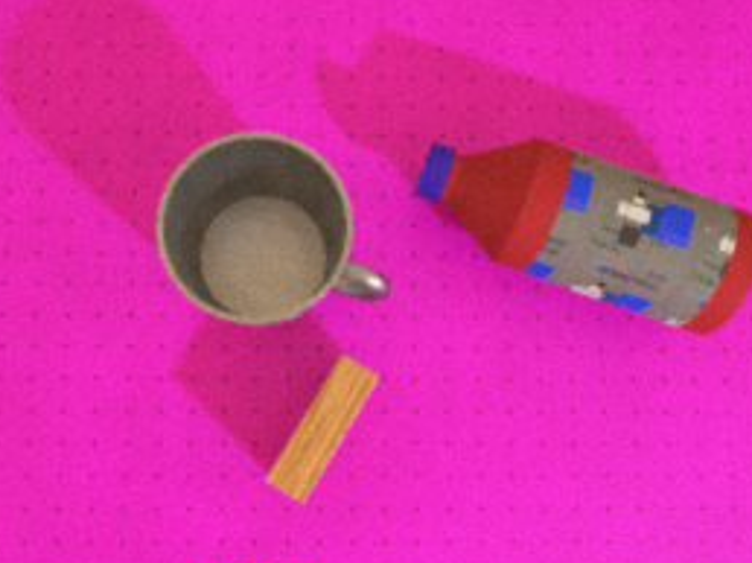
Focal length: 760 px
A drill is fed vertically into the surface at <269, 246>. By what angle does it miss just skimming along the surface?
90 deg
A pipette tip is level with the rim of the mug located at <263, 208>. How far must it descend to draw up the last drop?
7 centimetres
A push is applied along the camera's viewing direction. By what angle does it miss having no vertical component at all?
79 deg
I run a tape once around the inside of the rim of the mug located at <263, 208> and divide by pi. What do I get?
9 centimetres
